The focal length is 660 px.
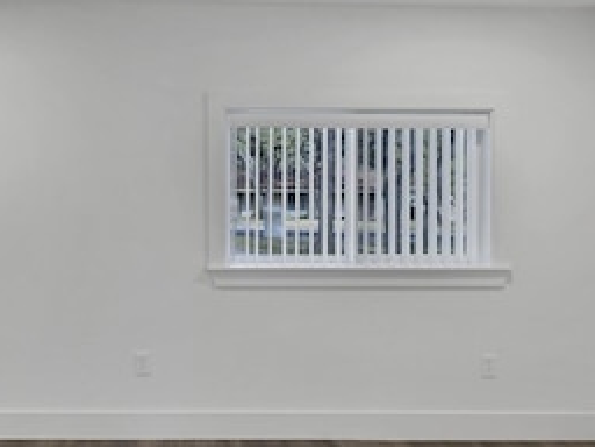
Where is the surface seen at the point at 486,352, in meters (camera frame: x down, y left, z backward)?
(0.69, -1.01, -3.78)

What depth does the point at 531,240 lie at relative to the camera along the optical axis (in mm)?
3790

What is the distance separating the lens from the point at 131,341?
11.6ft

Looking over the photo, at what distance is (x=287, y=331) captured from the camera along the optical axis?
3.63 meters

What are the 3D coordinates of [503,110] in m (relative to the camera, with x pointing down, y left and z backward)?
(-0.63, -1.11, -3.73)

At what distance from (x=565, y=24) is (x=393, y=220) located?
4.70 feet

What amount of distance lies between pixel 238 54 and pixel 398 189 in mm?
1146

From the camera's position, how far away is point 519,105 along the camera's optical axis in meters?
3.75

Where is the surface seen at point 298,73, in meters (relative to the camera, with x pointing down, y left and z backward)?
(-0.82, 0.01, -3.58)

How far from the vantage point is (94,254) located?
137 inches

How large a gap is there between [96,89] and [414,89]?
5.68 ft

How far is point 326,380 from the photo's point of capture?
3.67m

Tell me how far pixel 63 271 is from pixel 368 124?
183 cm

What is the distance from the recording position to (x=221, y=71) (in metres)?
3.53

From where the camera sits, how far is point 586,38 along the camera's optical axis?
12.4 feet

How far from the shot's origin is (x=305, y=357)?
365 centimetres

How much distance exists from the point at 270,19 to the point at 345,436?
7.47ft

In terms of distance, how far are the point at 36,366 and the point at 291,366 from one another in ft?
4.51
